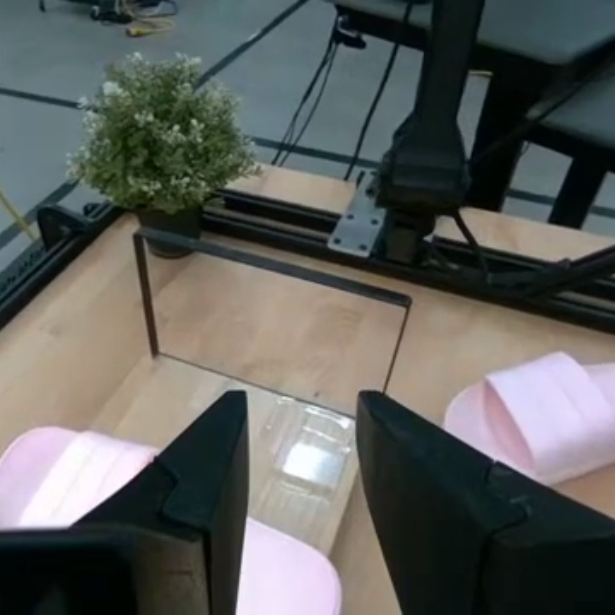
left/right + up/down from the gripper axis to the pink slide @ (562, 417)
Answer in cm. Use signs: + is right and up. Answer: [+23.3, -16.8]
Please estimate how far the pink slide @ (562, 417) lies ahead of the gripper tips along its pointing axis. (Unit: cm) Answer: 28.1
